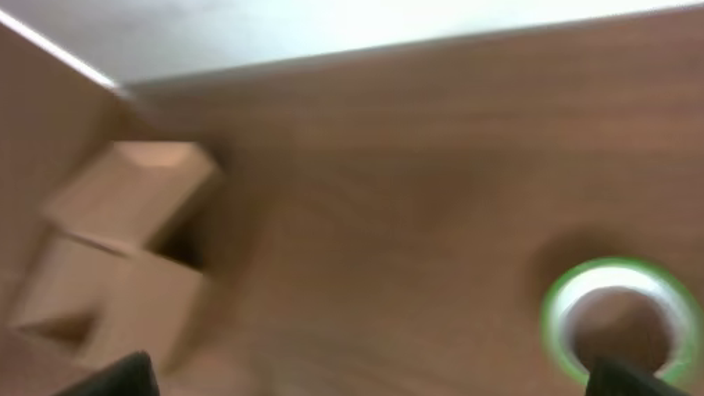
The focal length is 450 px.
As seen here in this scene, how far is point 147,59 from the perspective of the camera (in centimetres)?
83.9

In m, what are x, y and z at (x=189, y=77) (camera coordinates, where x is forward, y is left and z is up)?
(0.849, 0.297, 0.221)

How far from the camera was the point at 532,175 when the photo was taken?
41.1 cm

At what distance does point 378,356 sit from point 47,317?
0.476 meters

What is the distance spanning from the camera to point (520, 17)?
1.564 ft

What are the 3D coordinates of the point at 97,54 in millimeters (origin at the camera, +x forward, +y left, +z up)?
(892, 484, 273)

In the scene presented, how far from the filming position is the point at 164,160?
2.098 feet

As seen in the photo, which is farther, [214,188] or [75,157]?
[75,157]

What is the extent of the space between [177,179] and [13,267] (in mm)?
564

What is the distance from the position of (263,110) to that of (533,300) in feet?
1.561

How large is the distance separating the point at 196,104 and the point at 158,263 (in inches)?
13.62

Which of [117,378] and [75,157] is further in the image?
[75,157]

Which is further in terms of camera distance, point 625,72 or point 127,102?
point 127,102

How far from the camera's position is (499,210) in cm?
41.4

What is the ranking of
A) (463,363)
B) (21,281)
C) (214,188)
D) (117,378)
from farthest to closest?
(21,281) > (214,188) > (463,363) > (117,378)

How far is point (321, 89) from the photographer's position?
2.063 feet

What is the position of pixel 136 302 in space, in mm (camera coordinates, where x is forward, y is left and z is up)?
(526, 246, -120)

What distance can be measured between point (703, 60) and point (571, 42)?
0.384ft

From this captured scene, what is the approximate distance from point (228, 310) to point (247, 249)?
0.077m

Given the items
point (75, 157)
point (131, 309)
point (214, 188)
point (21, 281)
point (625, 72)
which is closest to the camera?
point (625, 72)

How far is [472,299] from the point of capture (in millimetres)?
392

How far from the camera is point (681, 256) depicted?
0.319 m

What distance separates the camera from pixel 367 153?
532mm
